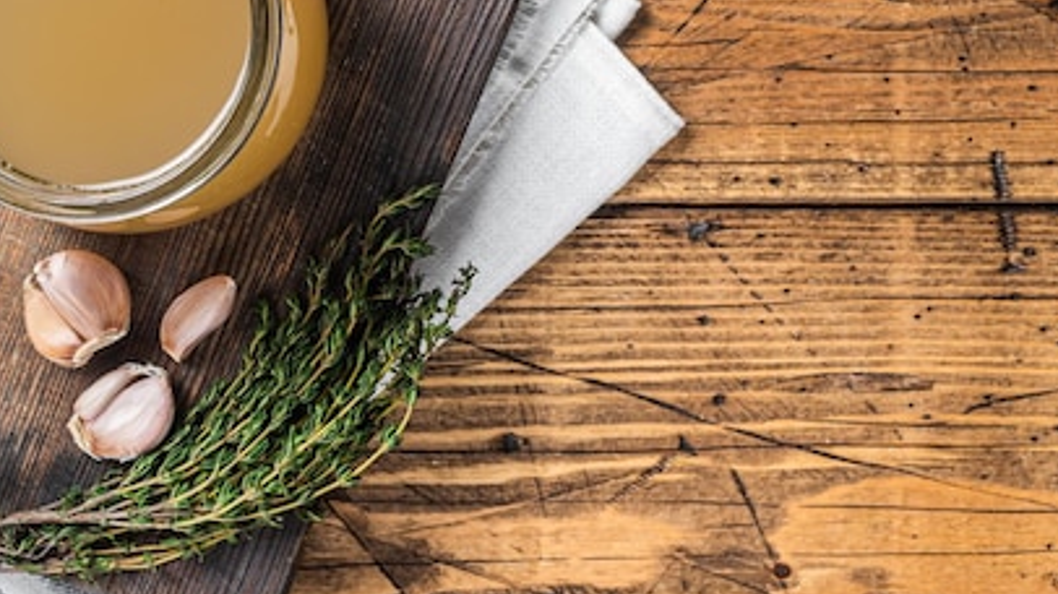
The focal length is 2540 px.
Test: the garlic clove at <74, 306> width greater than 5 centimeters?
No

If I drew a straight line from the wooden plank at <254, 238> to the glass jar at <24, 110>, how long would it be? [centimetres]
My estimate is 10.3 centimeters.

Estimate the true distance between the thyme sprig at <259, 420> and the garlic clove at <74, 306>. [centimetres]
6.3 centimeters

